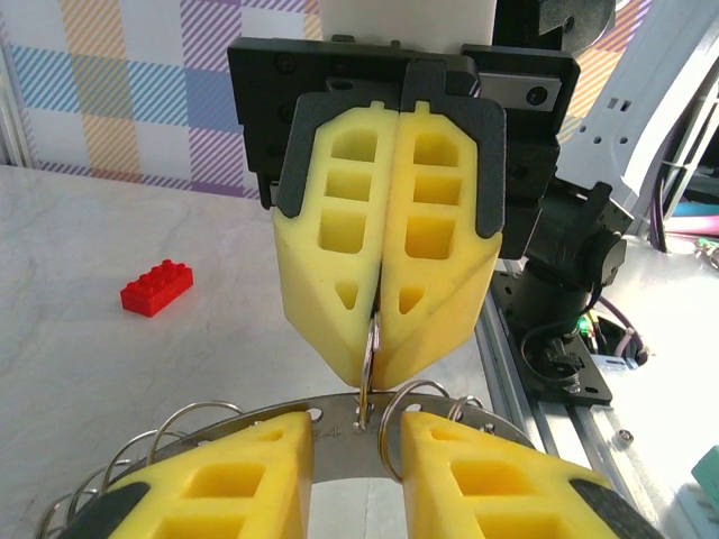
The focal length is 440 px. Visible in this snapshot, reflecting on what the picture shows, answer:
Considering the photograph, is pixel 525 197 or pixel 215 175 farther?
pixel 215 175

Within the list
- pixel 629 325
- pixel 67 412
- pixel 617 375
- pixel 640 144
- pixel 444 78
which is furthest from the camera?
pixel 629 325

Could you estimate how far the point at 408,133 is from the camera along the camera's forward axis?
0.10 meters

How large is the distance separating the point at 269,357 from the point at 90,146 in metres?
0.58

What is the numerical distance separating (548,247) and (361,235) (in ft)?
1.02

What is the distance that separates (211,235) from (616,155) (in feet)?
1.42

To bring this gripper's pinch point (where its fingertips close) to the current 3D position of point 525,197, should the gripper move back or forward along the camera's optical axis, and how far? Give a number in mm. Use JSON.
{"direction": "forward", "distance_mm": 54}

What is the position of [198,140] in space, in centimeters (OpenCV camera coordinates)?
(-24.8, -20.8, 70.3)

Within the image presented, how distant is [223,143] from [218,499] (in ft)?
2.32

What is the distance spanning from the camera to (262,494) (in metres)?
0.06

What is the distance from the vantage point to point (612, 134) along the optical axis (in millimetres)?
337

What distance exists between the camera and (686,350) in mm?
440

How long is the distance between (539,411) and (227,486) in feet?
1.07

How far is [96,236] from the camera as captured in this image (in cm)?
50.9

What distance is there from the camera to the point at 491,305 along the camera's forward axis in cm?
46.2

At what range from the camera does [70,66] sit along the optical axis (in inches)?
26.18

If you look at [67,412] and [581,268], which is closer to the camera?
[67,412]

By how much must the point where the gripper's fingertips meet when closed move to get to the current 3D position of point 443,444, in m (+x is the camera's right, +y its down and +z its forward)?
(0.015, -0.006, -0.018)

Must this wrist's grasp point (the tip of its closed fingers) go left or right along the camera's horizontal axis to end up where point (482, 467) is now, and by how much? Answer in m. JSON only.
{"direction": "right", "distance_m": 0.020}

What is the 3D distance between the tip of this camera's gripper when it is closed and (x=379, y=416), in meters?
0.006

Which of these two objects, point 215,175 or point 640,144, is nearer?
point 640,144

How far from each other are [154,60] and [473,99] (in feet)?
2.25

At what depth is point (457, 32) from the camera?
12.8 centimetres

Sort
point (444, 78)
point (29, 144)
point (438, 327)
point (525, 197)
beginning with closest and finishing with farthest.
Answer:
point (438, 327), point (444, 78), point (525, 197), point (29, 144)

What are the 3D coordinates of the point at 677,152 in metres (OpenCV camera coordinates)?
(0.403, -0.147, 0.541)

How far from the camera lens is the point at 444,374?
371 mm

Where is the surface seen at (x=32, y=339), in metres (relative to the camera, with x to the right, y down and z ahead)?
(-0.259, 0.056, 0.352)
